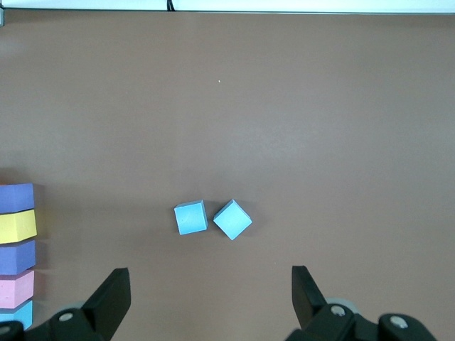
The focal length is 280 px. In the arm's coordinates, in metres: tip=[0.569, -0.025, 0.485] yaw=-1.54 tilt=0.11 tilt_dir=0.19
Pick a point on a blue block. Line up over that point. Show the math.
Blue block: at (232, 219)
Going straight down, the gripper lands at: (226, 194)
Offset right in the image ~ 0.013 m
Offset up in the image ~ -0.050 m
Image right, in the arm's axes = (cos(yaw), sin(yaw)) = (cos(-1.54), sin(-1.54)) = (0.031, -1.000)
Image up, in the arm's axes = (-sin(yaw), cos(yaw)) = (1.000, 0.031)
Move = offset right * image right + offset up * image up = 0.013 * (0.031, -1.000) + (-0.050) * (1.000, 0.031) = (-0.050, -0.015) m
Target = tip + move = (0.569, -0.025) + (-0.050, -0.015) = (0.519, -0.040) m
Distance to move = sqrt((-0.050)**2 + (-0.015)**2) = 0.052 m
Lined up to begin with (within 0.02 m)? 0.052 >= 0.02, so no
